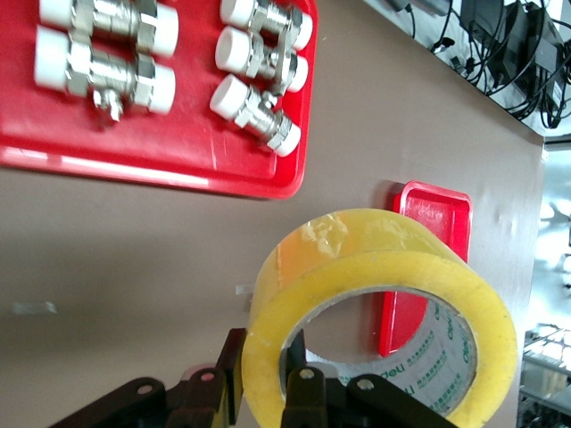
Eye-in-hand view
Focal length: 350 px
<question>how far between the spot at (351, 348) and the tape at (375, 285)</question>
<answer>0.487 m</answer>
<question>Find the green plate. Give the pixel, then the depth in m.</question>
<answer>green plate not found</answer>
